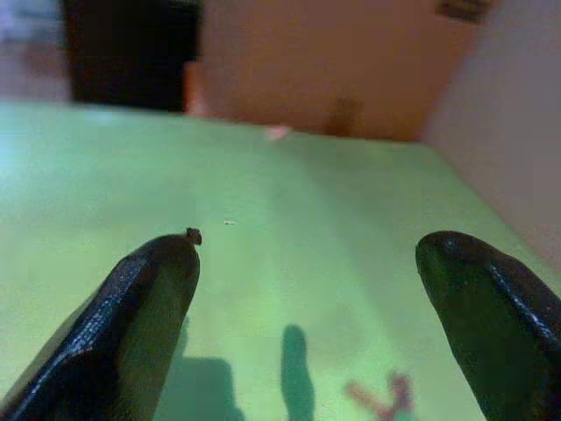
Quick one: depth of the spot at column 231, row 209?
around 0.339 m
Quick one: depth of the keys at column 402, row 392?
around 0.245 m
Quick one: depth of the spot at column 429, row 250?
around 0.095 m
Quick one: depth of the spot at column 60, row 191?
around 0.295 m
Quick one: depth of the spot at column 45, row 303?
around 0.222 m
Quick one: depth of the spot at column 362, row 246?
around 0.352 m
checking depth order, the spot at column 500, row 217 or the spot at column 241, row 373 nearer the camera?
the spot at column 241, row 373
